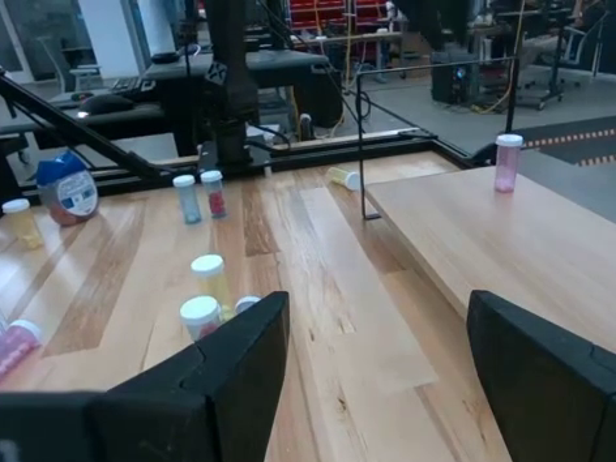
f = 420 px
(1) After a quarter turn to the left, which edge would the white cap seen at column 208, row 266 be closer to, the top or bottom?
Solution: bottom
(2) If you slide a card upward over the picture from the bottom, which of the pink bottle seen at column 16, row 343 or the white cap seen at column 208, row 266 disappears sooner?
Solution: the pink bottle
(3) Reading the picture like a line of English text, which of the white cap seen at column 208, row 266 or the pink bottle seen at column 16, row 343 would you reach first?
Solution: the pink bottle
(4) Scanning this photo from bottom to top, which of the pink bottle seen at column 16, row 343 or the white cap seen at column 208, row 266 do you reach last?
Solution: the white cap
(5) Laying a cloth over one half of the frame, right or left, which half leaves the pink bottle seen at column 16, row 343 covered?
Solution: left
